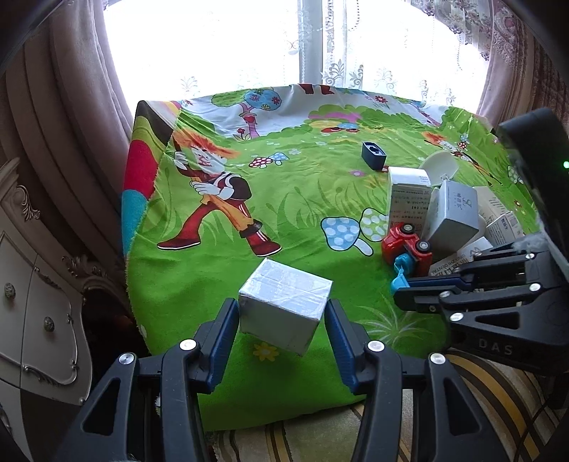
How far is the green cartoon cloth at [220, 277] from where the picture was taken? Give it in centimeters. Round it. 17 centimeters
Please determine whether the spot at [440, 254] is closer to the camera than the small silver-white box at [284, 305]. Nope
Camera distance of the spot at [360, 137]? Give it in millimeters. 402 millimeters
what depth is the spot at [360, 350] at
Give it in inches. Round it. 3 inches
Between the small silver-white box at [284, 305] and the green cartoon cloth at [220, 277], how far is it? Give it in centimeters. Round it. 8 centimeters
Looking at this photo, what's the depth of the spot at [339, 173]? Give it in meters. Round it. 0.30 meters
